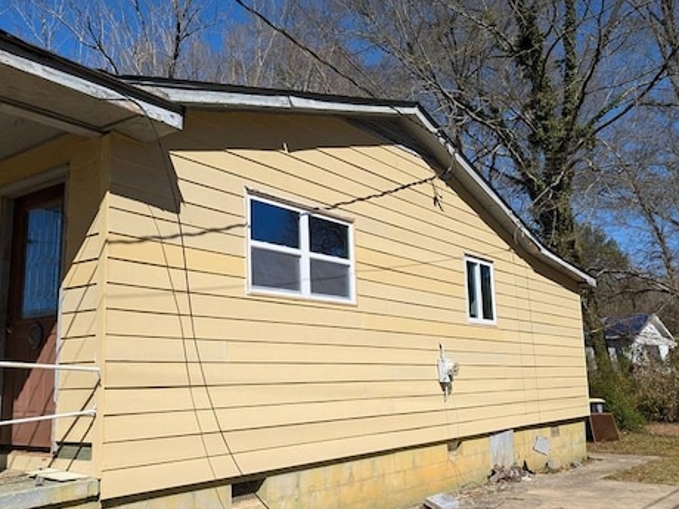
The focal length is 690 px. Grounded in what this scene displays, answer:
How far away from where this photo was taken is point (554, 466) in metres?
10.9

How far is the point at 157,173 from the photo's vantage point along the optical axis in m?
5.54

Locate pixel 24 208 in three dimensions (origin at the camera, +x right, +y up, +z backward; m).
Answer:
(-2.69, 0.39, -5.94)

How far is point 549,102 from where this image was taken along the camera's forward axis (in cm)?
1953

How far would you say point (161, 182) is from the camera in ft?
18.3

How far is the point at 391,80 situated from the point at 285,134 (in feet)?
45.0

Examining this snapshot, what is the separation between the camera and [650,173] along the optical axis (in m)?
19.3

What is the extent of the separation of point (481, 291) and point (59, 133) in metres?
6.44

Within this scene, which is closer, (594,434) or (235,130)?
(235,130)

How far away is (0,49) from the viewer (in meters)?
4.15

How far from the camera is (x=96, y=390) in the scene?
4.80m

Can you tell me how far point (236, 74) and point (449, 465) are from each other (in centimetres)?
1325

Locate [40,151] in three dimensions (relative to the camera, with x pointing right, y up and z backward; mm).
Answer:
(-2431, 839, -5661)

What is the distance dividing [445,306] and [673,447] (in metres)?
7.58

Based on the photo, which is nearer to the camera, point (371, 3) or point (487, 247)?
point (487, 247)

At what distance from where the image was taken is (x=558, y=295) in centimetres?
1223

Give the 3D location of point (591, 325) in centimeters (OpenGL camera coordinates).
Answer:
(752, -212, -2023)

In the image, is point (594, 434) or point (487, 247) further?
point (594, 434)

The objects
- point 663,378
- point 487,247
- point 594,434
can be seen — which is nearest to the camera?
point 487,247

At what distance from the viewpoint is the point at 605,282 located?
22187 millimetres

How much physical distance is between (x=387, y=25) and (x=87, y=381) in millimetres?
17003

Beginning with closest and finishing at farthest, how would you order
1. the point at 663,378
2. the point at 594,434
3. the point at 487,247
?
the point at 487,247, the point at 594,434, the point at 663,378

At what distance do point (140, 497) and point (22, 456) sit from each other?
41.2 inches
